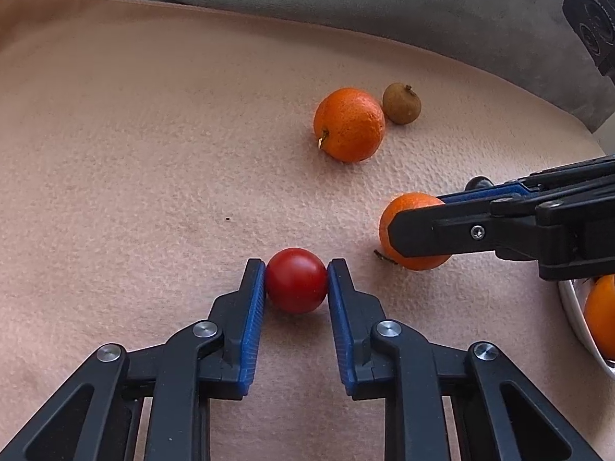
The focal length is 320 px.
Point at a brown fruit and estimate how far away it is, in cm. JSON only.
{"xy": [400, 101], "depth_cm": 20.4}
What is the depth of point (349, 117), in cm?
16.0
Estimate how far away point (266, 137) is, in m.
0.18
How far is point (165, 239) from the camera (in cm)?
12.7
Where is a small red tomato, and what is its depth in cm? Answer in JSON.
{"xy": [296, 273], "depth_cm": 11.1}
